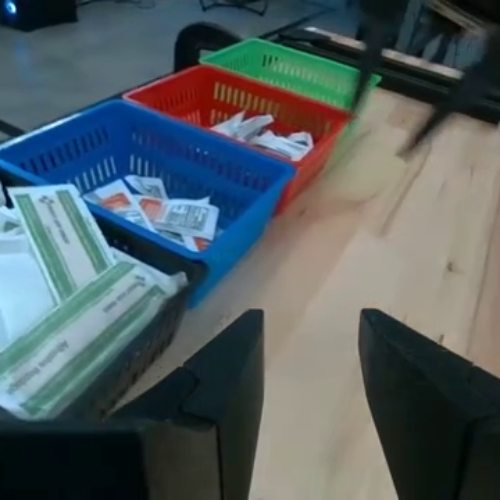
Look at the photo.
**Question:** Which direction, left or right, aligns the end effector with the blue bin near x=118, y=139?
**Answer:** left

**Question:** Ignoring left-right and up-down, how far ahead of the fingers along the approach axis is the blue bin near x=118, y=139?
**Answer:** approximately 25.0 cm

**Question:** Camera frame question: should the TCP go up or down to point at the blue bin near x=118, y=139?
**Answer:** up

